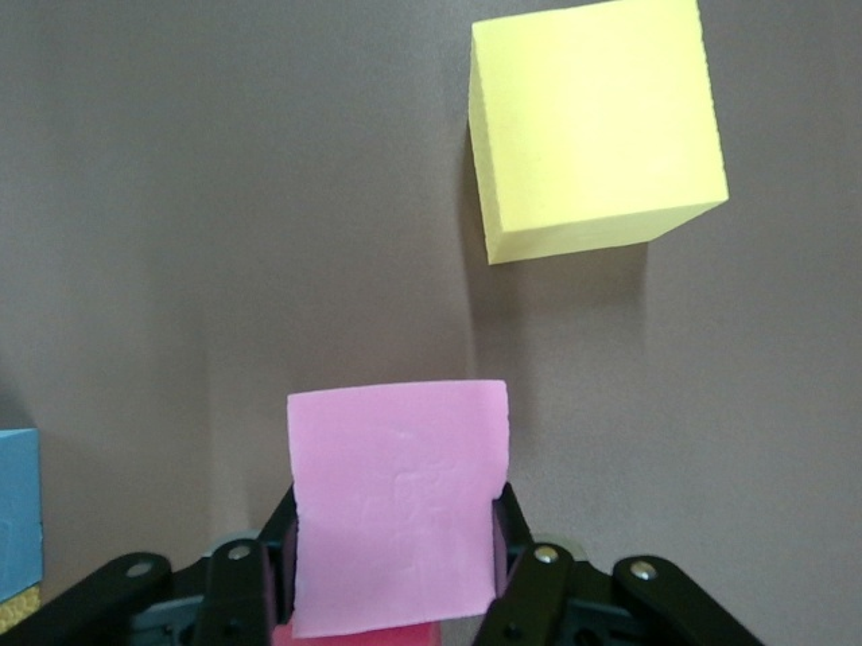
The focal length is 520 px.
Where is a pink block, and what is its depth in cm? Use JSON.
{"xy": [399, 464], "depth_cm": 14.0}
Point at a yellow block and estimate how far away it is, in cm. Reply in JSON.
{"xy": [594, 131], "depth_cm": 14.2}
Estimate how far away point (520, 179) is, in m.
0.142
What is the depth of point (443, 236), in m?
0.203
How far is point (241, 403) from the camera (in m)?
0.204
